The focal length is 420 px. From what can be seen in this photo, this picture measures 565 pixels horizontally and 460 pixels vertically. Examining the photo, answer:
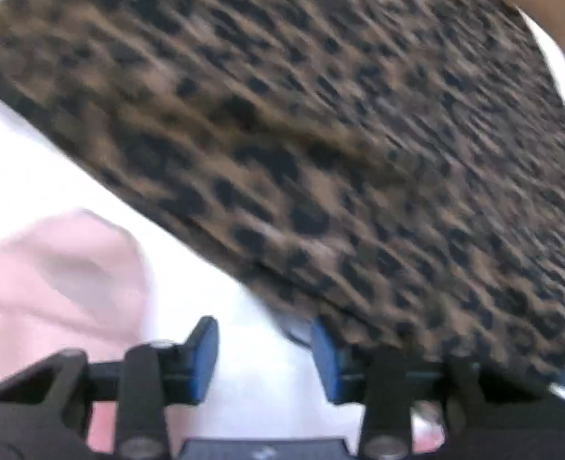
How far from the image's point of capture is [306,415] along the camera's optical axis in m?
0.171

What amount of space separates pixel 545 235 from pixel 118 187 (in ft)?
1.117

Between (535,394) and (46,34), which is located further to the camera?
(46,34)

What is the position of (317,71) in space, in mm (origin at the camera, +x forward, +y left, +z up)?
(212, -20, 86)

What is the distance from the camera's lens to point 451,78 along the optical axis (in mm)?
282

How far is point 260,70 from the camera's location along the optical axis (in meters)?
0.192

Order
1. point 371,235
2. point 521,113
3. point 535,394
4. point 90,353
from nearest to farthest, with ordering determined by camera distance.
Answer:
point 535,394 < point 90,353 < point 371,235 < point 521,113

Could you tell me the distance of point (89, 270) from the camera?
13.8 cm

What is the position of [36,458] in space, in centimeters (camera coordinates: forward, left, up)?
(4.8, 3.7, -3.6)

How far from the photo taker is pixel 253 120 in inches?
7.15

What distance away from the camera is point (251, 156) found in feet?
0.594

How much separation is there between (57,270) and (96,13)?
116 mm

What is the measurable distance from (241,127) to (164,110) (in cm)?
3.6

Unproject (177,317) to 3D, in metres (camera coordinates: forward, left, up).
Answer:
(0.152, 0.040, -0.033)

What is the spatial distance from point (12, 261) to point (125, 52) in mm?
100

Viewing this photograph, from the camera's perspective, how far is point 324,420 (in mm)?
176

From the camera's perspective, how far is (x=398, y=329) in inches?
7.78

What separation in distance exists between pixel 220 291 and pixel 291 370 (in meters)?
0.047

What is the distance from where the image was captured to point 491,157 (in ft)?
0.931

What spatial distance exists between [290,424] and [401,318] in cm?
7.7

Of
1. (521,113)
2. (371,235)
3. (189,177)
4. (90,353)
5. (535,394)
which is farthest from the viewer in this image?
(521,113)

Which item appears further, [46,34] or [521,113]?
[521,113]
